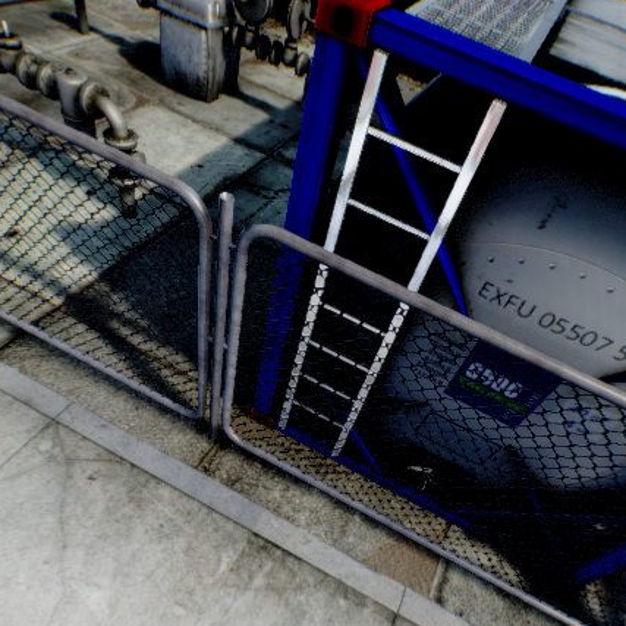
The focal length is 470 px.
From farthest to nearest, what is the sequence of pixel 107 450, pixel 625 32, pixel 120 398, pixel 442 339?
pixel 120 398 > pixel 107 450 > pixel 625 32 > pixel 442 339

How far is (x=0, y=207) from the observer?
17.3ft

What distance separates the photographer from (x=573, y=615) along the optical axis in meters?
3.26

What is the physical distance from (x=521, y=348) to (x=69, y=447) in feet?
10.7

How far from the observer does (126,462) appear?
11.5 feet

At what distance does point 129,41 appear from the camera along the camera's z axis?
9.01m

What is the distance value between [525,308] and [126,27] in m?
9.89

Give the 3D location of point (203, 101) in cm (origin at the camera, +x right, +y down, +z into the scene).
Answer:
(-172, -329, 796)

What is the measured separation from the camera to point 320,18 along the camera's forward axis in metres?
1.97

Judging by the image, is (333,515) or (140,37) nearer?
(333,515)

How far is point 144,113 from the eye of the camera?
24.0 feet

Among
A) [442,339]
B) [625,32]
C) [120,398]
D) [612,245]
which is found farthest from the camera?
[120,398]

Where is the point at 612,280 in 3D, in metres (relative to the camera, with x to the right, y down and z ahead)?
(1.36, -0.14, 2.10)

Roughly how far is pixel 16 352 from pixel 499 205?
3.90 metres

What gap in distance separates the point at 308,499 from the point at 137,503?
1.26 meters

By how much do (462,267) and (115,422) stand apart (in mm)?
2911

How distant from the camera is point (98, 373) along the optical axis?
4032 millimetres

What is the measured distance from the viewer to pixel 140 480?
11.3ft

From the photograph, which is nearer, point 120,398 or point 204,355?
point 204,355

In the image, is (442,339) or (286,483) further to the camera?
(286,483)

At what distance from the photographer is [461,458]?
3183mm

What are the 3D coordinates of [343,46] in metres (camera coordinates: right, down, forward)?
(0.13, -1.05, 2.00)

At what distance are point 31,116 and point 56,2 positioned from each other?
29.8ft
